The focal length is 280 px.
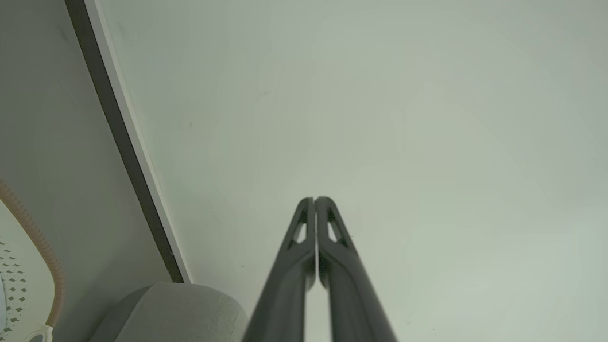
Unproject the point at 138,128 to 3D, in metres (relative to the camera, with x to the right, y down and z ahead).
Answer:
(-0.394, -0.100, 0.672)

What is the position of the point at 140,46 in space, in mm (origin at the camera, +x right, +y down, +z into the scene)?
(-333, -255, 579)

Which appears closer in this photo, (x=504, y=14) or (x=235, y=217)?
(x=504, y=14)

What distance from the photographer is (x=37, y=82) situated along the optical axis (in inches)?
19.63

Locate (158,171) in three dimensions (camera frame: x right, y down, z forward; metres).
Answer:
(-0.378, 0.001, 0.735)

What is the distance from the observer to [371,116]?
626mm

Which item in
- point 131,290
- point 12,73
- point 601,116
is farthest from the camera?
point 131,290

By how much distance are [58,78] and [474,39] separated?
80.9 centimetres

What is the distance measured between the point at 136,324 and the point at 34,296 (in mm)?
247

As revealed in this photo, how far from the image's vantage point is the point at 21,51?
1.533 feet

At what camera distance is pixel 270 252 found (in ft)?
2.835

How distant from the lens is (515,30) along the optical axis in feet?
1.705

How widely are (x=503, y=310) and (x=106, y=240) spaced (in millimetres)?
1261

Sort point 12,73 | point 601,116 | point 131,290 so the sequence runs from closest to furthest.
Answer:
point 12,73, point 601,116, point 131,290

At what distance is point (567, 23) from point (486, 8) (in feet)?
0.527

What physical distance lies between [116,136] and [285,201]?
1.459 feet

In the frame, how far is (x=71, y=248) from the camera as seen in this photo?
0.570 metres

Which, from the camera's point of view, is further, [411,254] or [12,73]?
[411,254]

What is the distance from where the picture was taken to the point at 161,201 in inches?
30.34

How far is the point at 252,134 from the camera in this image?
66.5cm

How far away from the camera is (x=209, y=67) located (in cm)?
59.3

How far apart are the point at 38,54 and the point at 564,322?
171.5 centimetres

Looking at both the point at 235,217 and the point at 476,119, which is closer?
the point at 476,119
